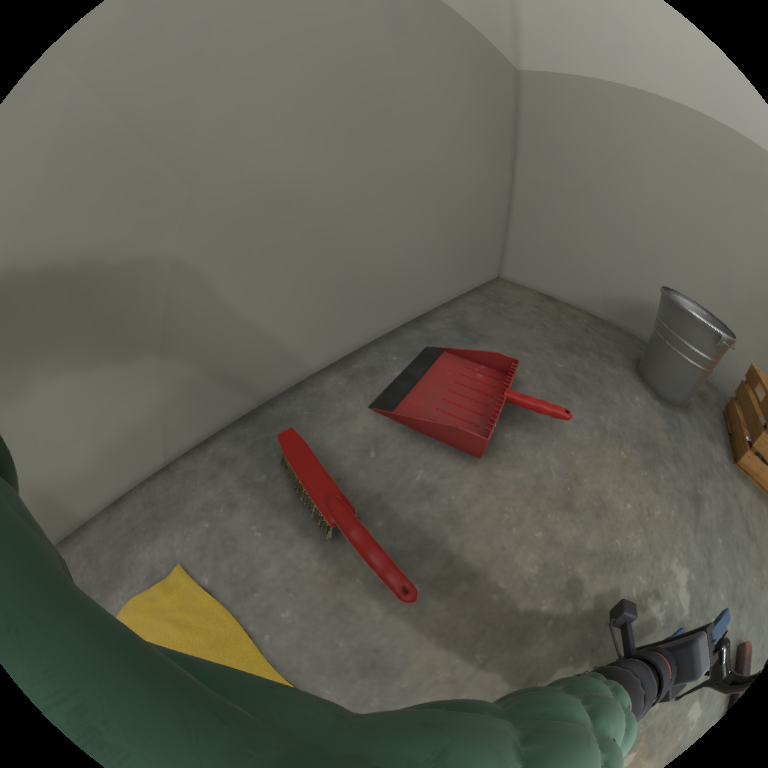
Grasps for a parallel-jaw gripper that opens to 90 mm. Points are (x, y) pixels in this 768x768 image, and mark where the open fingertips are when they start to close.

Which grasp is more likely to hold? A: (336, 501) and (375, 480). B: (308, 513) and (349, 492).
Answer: B

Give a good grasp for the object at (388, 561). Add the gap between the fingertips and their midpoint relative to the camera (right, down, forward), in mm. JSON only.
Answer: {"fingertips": [[315, 523], [355, 500]], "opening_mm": 57, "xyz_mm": [-58, 154, 316]}

